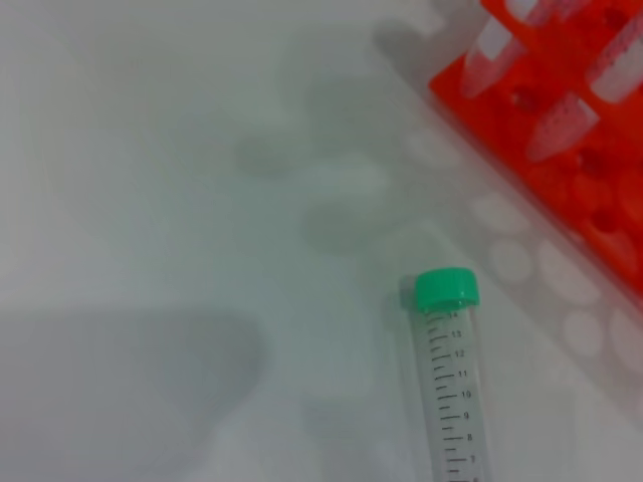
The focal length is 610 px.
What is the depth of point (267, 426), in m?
0.188
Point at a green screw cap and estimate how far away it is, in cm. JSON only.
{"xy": [449, 288], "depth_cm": 19.7}
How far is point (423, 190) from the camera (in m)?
0.230
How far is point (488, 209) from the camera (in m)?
0.234
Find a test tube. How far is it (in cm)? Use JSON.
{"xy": [615, 75], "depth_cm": 19.0}
